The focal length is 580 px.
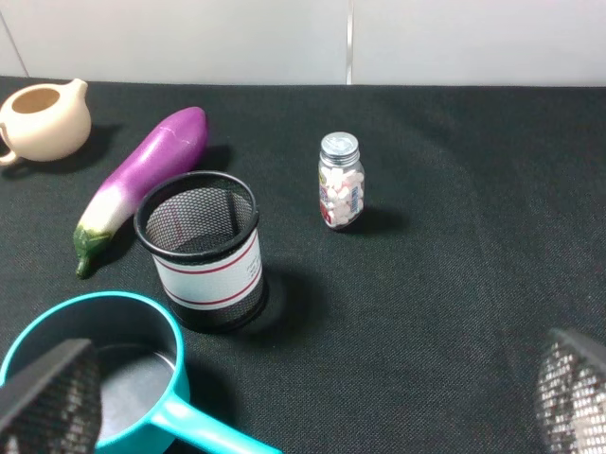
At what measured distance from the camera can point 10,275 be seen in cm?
50.0

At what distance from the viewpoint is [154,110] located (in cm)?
66.3

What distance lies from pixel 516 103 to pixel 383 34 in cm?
17.0

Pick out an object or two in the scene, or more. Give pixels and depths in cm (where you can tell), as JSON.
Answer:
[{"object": "bottle", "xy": [341, 188], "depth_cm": 49.3}, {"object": "mesh cup", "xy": [201, 247]}]

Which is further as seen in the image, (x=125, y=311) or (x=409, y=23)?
(x=409, y=23)

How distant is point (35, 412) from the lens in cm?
8.7

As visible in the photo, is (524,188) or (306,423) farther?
(524,188)

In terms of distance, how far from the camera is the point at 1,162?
0.588 meters

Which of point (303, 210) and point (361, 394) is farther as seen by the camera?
point (303, 210)

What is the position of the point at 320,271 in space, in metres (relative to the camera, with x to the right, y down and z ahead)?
(0.013, 0.037, 0.491)

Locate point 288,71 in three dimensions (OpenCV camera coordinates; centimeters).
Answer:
(-2.0, -19.2, 70.6)

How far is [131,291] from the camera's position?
1.586 feet

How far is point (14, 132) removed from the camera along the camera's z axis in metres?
0.569

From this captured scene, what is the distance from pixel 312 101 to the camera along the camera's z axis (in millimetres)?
665

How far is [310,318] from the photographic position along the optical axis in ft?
1.505

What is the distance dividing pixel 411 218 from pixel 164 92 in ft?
1.128

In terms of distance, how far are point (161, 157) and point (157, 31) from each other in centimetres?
22.1

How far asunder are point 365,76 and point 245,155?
201mm
